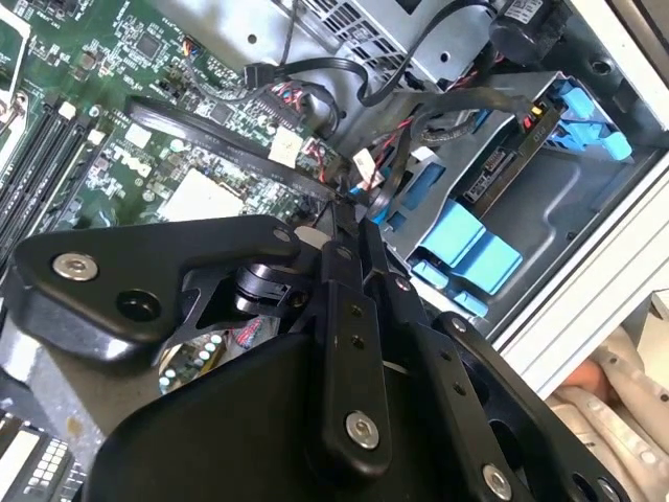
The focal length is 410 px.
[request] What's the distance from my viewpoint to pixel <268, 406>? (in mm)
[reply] That's 69 millimeters.
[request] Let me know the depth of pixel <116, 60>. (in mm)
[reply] 262 millimeters from the camera.
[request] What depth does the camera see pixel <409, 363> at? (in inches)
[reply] I'd say 3.7 inches.
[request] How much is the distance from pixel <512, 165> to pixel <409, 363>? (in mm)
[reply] About 143 millimeters apart.
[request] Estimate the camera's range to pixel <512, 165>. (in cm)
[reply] Close to 19.9 centimeters.
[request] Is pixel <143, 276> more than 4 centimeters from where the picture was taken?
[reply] yes
